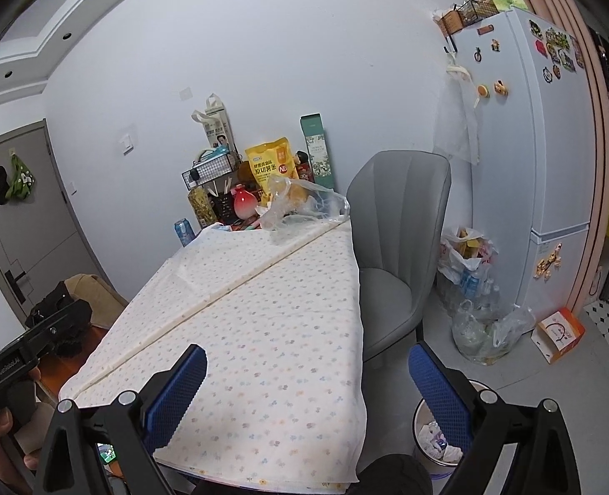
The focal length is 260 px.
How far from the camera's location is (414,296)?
0.760 m

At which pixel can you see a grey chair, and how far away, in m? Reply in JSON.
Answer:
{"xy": [394, 252], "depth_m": 0.919}

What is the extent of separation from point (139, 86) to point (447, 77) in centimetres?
158.3

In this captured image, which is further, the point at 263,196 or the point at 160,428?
the point at 263,196

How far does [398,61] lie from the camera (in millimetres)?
893

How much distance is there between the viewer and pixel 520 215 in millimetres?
744

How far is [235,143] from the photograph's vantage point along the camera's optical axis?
1149 mm

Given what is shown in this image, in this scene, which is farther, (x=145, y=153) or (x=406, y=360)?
(x=145, y=153)

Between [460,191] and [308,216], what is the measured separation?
0.922m

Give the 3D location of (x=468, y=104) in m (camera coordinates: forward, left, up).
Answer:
(0.849, -0.733, 0.669)

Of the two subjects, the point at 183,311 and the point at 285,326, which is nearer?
the point at 285,326

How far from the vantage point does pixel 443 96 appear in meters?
0.925

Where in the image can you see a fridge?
[527,152]

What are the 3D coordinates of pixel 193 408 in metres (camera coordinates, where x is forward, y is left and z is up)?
(0.305, 0.172, -0.239)

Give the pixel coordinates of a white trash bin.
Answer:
[438, 440]

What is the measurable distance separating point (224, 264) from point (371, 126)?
34.79 inches

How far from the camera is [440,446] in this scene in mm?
510

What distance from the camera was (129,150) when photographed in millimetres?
1175

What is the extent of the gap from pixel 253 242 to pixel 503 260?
1.096m

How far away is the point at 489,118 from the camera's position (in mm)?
752
